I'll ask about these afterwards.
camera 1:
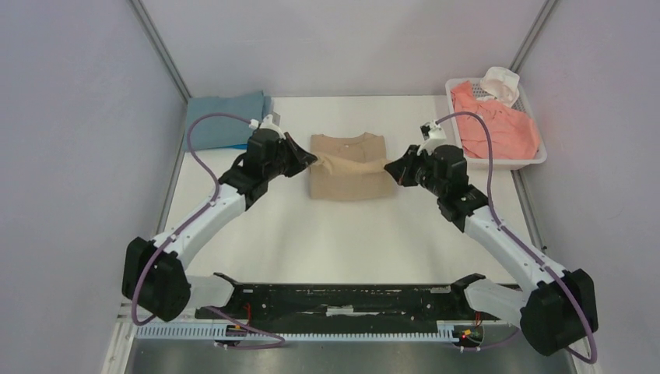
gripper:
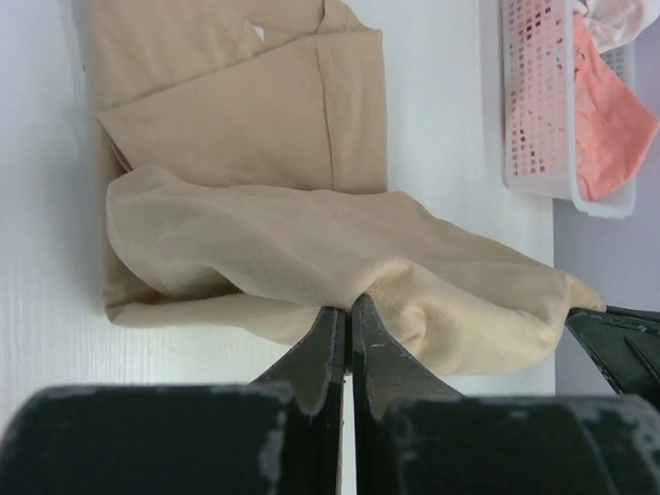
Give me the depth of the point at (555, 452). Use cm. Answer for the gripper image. approx. 3.0 centimetres
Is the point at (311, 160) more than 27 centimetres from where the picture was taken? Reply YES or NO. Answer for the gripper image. YES
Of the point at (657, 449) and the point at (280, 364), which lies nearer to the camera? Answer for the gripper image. the point at (657, 449)
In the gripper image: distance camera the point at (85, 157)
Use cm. approx. 27.7 centimetres
